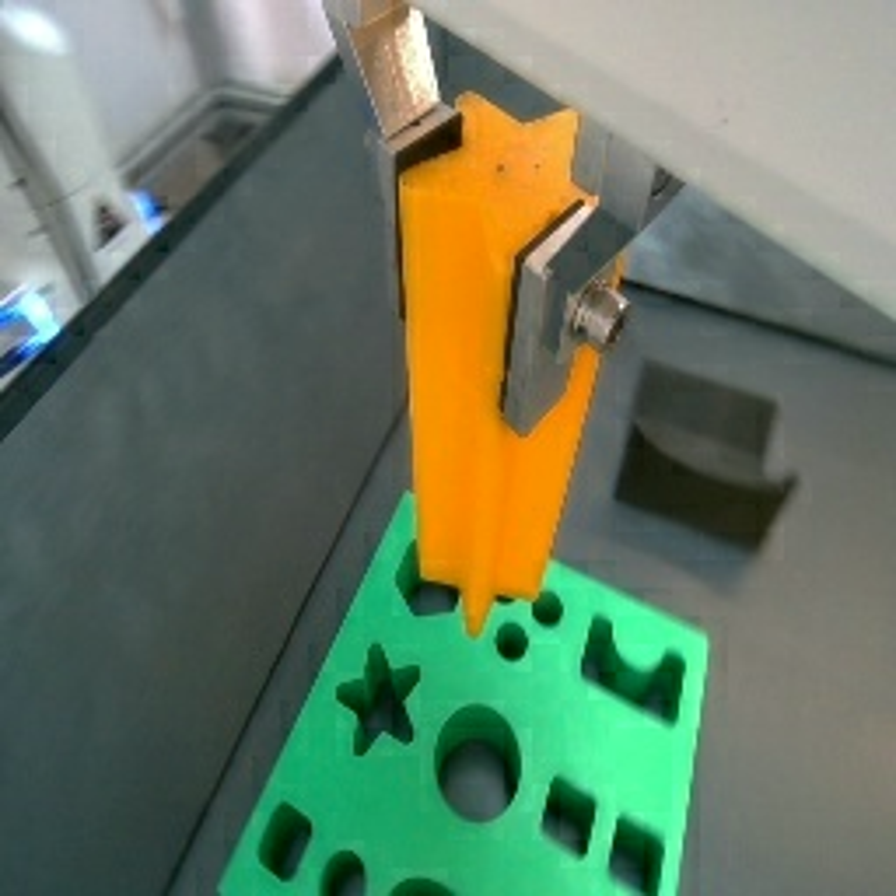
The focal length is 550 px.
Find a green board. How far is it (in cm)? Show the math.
Pixel: (551, 750)
Edge pixels: (311, 692), (681, 860)
Size in pixels = sqrt((681 - 311)^2 + (860 - 692)^2) = 406 px
Physical size: about 23.1 cm
Depth = focal length * physical size / size in pixels = 550 * 23.1 / 406 = 31.3 cm
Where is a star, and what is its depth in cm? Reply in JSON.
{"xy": [379, 698], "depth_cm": 39.7}
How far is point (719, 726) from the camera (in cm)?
38.4
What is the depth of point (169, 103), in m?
0.948
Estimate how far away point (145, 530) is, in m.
0.368
